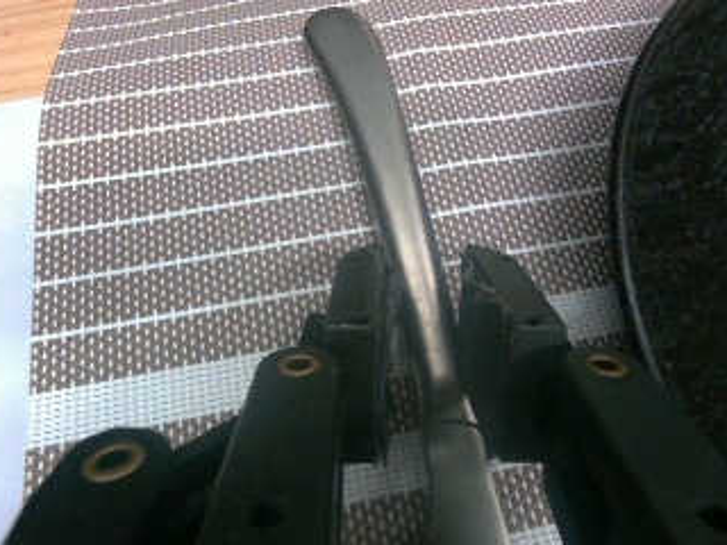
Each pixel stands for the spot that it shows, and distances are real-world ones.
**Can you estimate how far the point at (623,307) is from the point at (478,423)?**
roughly 0.034 m

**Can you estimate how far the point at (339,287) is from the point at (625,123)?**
roughly 0.070 m

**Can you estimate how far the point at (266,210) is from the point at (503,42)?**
roughly 0.085 m

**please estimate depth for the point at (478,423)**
About 0.084 m.

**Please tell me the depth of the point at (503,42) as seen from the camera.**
It's 0.141 m away.

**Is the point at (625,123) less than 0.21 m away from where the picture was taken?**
yes

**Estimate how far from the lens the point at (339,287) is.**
0.084 m.

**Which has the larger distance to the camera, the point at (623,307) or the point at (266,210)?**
I think the point at (266,210).

